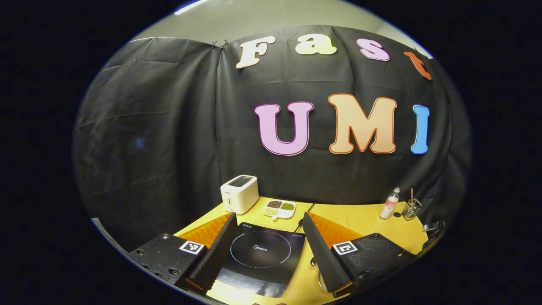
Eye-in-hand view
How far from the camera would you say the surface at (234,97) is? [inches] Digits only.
26.9

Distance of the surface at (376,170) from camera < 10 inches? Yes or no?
no

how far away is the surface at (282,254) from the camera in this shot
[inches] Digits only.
11.9

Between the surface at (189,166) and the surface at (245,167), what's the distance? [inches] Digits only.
12.8

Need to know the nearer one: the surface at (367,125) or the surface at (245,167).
surface at (367,125)

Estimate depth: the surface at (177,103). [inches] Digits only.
21.5

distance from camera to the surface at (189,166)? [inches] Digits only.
25.7

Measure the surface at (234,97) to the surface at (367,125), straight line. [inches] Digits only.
27.7

